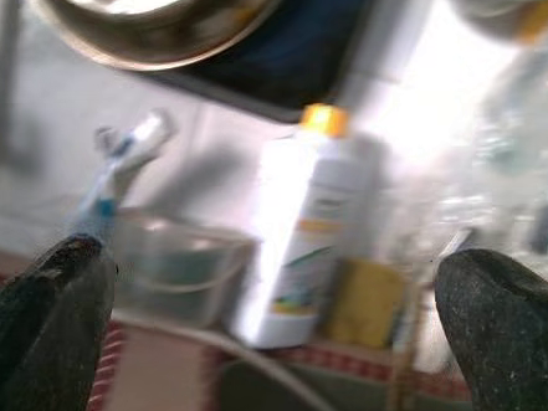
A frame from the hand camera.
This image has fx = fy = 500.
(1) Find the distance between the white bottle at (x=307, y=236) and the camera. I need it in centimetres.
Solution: 45.1 centimetres
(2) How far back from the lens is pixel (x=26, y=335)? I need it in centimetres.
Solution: 6.1 centimetres
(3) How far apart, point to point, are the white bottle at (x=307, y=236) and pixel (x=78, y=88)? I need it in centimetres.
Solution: 26.8 centimetres
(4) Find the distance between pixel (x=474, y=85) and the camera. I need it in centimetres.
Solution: 54.3 centimetres
